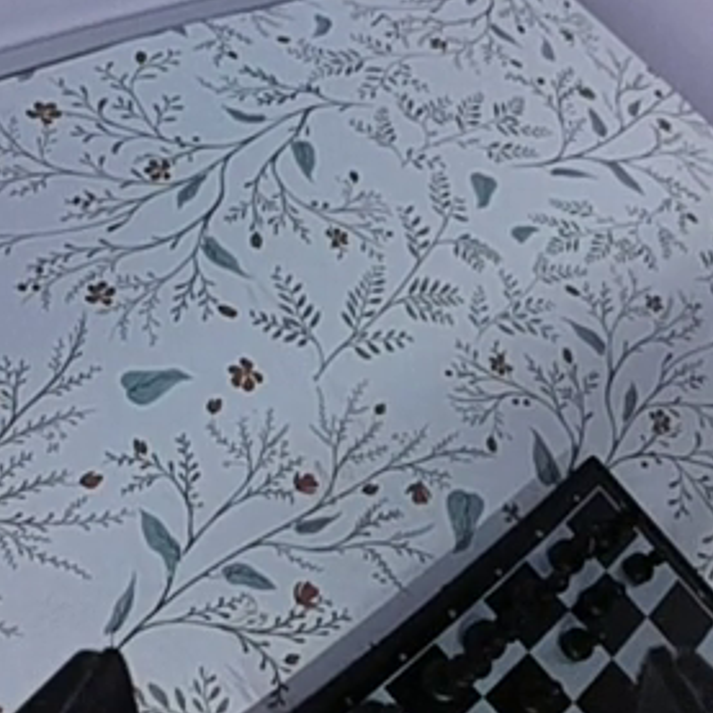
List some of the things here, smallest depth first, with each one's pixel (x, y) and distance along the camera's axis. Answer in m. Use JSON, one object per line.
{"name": "black chess piece", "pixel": [446, 678], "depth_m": 0.333}
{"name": "black chess piece", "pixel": [485, 639], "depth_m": 0.350}
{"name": "black chess piece", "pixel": [577, 642], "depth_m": 0.361}
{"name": "black chess piece", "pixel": [595, 601], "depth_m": 0.377}
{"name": "black chess piece", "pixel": [639, 567], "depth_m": 0.399}
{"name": "black chess piece", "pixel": [616, 534], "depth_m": 0.410}

